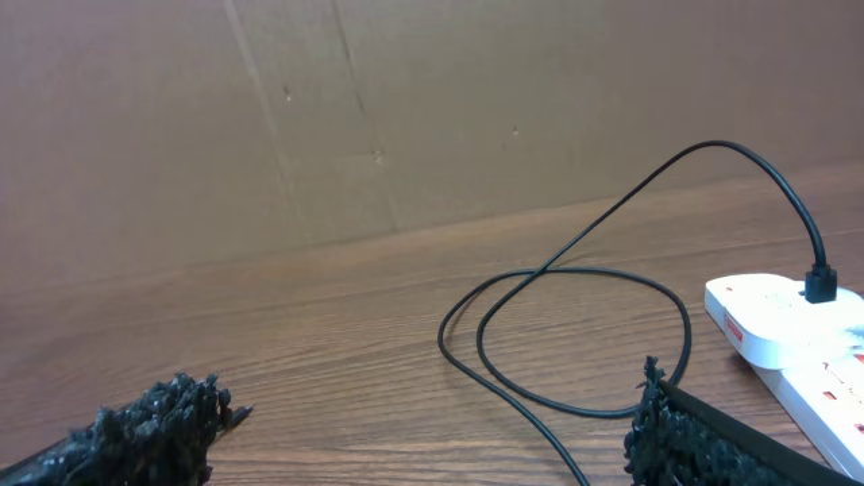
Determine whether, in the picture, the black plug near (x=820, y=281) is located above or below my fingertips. above
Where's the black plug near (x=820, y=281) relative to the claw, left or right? right
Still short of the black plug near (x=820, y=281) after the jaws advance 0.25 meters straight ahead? no
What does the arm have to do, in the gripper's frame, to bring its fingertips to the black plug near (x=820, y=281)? right 0.229 meters / down 0.056 meters / forward 0.152 meters
